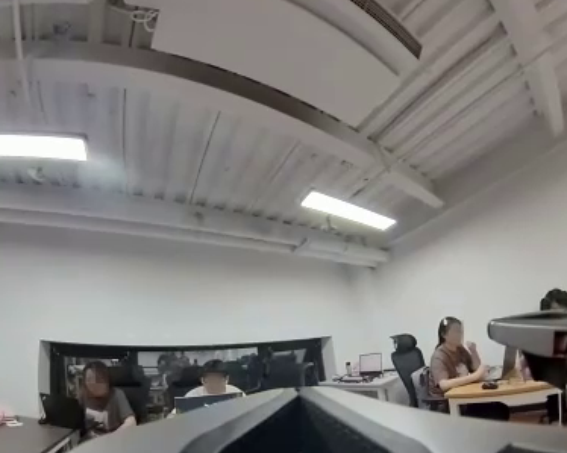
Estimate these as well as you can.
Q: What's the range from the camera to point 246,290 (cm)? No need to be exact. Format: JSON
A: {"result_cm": 233}
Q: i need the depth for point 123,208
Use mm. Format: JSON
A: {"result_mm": 1522}
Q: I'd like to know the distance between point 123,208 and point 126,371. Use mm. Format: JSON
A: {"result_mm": 1336}
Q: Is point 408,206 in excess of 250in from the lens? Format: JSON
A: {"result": false}
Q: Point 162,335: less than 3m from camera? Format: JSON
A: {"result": true}
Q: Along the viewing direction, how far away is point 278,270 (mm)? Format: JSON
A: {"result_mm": 2689}
